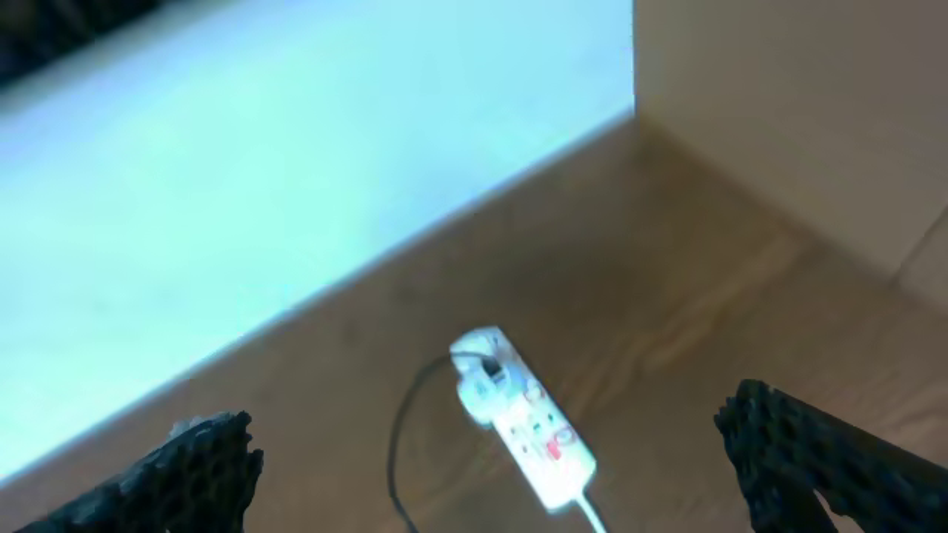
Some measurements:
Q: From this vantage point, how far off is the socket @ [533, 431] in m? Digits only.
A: 0.497
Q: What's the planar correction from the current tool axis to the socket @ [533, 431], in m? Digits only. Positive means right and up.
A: 0.064, -0.293
